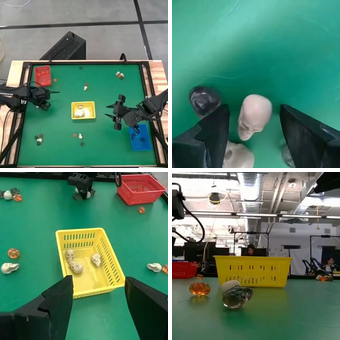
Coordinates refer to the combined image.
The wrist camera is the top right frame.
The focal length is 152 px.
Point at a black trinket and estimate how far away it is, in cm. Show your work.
Pixel: (203, 99)
Edge pixels: (192, 106), (216, 90)
Size in the image = sqrt((216 - 192)^2 + (106 - 90)^2) = 29 px
Physical size: about 1.9 cm
Depth = focal length * physical size / size in the image = 152 * 1.9 / 29 = 10.0 cm
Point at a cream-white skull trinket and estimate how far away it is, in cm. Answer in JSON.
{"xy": [255, 115], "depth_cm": 9.5}
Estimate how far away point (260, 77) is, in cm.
10.3
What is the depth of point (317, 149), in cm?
6.2
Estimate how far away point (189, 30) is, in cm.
9.7
